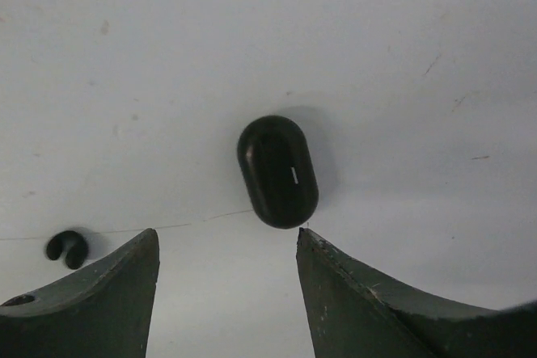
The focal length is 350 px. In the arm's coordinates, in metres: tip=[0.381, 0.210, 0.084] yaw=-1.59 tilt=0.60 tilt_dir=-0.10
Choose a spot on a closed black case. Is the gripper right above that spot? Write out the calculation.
Closed black case: at (278, 170)
Going straight down, the gripper lands at: (221, 190)
Error right in the image: about 0.031 m
Error up in the image: about 0.018 m
Image right, in the arm's axes = (cos(yaw), sin(yaw)) = (cos(-1.59), sin(-1.59)) = (-0.019, -1.000)
Image up, in the arm's axes = (-sin(yaw), cos(yaw)) = (1.000, -0.019)
Move = error right * image right + error up * image up = 0.031 * (-0.019, -1.000) + 0.018 * (1.000, -0.019) = (0.017, -0.031) m
Goal = tip + move = (0.381, 0.210) + (0.017, -0.031) = (0.398, 0.179) m
Distance to move = sqrt(0.017^2 + (-0.031)^2) = 0.035 m
Lined up (within 0.02 m)? 0.035 >= 0.02, so no
